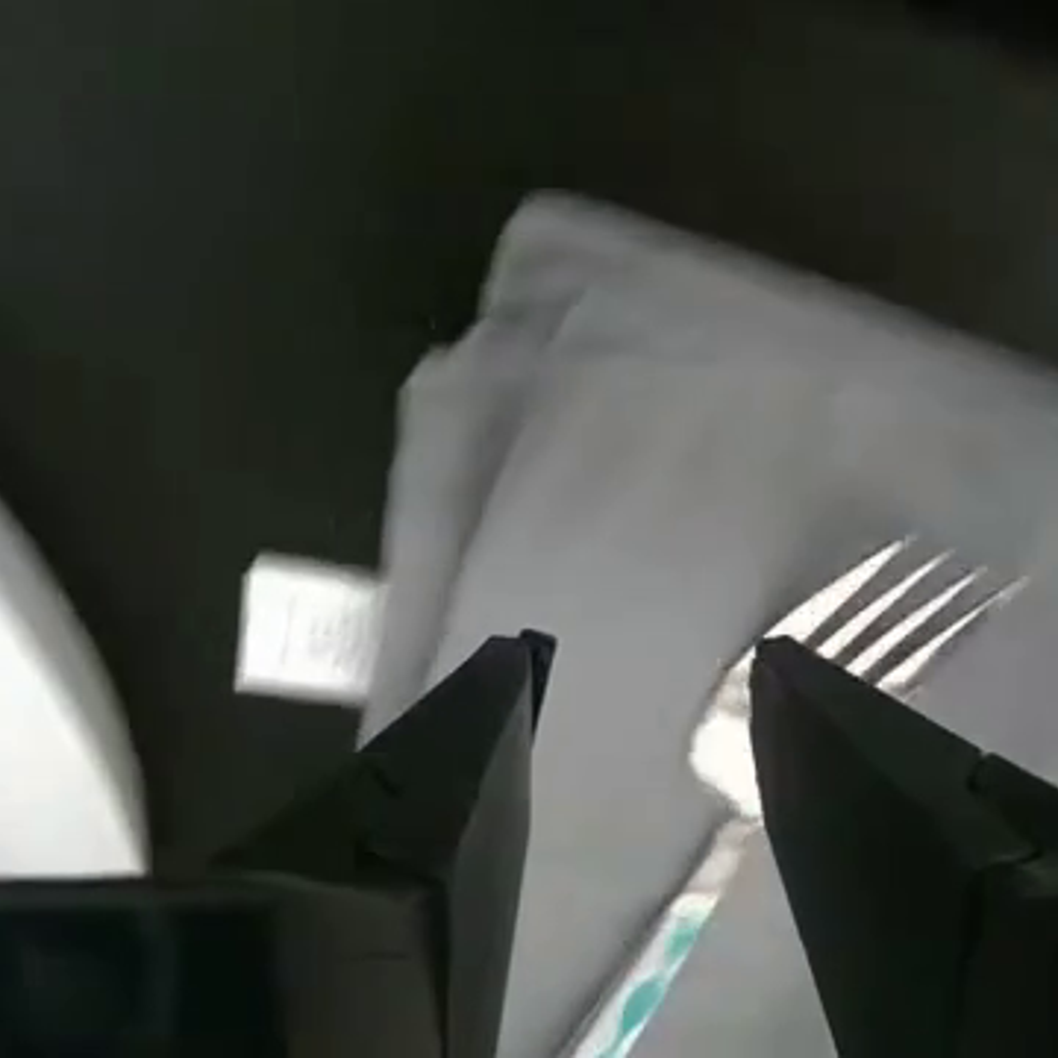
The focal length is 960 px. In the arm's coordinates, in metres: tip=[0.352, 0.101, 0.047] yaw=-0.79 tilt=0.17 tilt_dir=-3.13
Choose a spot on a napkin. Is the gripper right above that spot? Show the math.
Napkin: pixel (689, 424)
Going straight down, the gripper lands at: (673, 517)
Error right in the image ≈ 0.001 m
Error up in the image ≈ 0.016 m
Image right, in the arm's axes = (cos(yaw), sin(yaw)) = (cos(-0.79), sin(-0.79)) = (0.704, -0.710)
Image up, in the arm's axes = (-sin(yaw), cos(yaw)) = (0.710, 0.704)
Move = error right × image right + error up × image up = 0.001 × (0.704, -0.710) + 0.016 × (0.710, 0.704) = (0.012, 0.011) m
Goal = tip + move = (0.352, 0.101) + (0.012, 0.011) = (0.364, 0.112) m
Distance to move = √(0.012² + 0.011²) = 0.016 m
Lined up (within 0.02 m)? 0.016 < 0.02, so yes
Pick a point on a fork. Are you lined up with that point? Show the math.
Fork: pixel (891, 615)
Going straight down, the gripper lands at: (673, 517)
Error right in the image ≈ 0.037 m
Error up in the image ≈ -0.017 m
Image right, in the arm's axes = (cos(yaw), sin(yaw)) = (cos(-0.79), sin(-0.79)) = (0.704, -0.710)
Image up, in the arm's axes = (-sin(yaw), cos(yaw)) = (0.710, 0.704)
Move = error right × image right + error up × image up = 0.037 × (0.704, -0.710) + (-0.017) × (0.710, 0.704) = (0.014, -0.038) m
Goal = tip + move = (0.352, 0.101) + (0.014, -0.038) = (0.366, 0.063) m
Distance to move = √(0.014² + (-0.038)²) = 0.040 m
Lined up (within 0.02 m)? 0.040 ≥ 0.02, so no
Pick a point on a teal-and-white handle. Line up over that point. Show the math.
Teal-and-white handle: pixel (630, 1000)
Going straight down, the gripper lands at: (673, 517)
Error right in the image ≈ -0.003 m
Error up in the image ≈ -0.118 m
Image right, in the arm's axes = (cos(yaw), sin(yaw)) = (cos(-0.79), sin(-0.79)) = (0.704, -0.710)
Image up, in the arm's axes = (-sin(yaw), cos(yaw)) = (0.710, 0.704)
Move = error right × image right + error up × image up = -0.003 × (0.704, -0.710) + (-0.118) × (0.710, 0.704) = (-0.086, -0.081) m
Goal = tip + move = (0.352, 0.101) + (-0.086, -0.081) = (0.266, 0.020) m
Distance to move = √((-0.086)² + (-0.081)²) = 0.118 m
Lined up already (within 0.02 m)? 0.118 ≥ 0.02, so no
